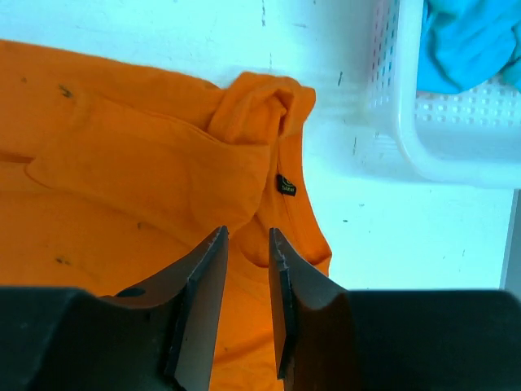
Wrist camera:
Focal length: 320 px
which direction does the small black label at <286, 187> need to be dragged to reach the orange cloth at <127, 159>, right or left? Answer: Left
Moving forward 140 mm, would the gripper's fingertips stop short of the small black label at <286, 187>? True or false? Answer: False
